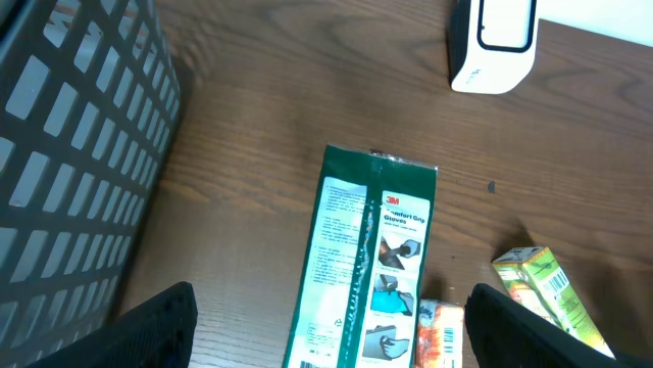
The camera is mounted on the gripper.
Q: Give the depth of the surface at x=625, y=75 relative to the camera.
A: approx. 49 cm
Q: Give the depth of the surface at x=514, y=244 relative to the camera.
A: approx. 41 cm
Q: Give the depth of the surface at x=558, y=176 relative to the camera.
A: approx. 44 cm
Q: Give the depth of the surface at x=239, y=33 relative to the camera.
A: approx. 41 cm
